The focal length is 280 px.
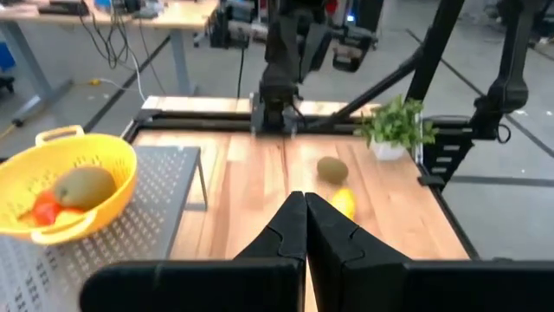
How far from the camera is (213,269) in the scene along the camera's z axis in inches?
1.41

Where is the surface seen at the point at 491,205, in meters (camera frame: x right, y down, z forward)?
(1.327, 0.296, 1.736)

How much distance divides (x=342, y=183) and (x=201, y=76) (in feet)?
8.493

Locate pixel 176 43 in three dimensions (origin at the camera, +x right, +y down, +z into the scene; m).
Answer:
(-0.798, -0.886, 2.155)

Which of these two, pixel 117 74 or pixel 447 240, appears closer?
pixel 447 240

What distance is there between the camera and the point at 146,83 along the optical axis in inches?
105.32

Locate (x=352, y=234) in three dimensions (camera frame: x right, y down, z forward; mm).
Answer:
(19, 19, 71)

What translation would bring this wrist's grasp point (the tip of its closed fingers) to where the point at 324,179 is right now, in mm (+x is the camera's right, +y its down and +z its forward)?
(92, 30, 533)

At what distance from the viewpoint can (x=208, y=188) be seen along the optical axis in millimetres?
603

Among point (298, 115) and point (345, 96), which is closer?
point (298, 115)

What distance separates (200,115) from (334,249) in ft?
2.562

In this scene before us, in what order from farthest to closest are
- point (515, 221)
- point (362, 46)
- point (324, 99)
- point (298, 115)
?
point (324, 99) > point (515, 221) > point (298, 115) > point (362, 46)

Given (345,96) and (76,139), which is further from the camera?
(345,96)

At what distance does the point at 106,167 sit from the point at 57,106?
2.594m

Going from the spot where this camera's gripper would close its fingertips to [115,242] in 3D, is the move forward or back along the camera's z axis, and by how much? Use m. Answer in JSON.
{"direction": "forward", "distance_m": 0.215}

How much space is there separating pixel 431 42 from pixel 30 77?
2.897 m

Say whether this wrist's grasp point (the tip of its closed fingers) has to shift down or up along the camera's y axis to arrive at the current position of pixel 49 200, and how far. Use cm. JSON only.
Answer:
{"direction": "down", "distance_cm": 2.8}

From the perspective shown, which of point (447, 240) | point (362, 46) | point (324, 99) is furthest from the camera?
point (324, 99)

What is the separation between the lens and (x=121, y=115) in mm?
2290

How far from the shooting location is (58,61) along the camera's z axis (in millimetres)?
2918

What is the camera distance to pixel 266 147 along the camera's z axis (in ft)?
2.364

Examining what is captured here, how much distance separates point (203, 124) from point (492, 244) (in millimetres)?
1668

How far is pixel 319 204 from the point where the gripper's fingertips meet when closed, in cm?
1.8

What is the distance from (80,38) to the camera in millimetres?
3425

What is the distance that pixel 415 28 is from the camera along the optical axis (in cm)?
454.4

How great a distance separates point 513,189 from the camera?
1.867 m

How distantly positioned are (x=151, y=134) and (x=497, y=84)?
90.8 cm
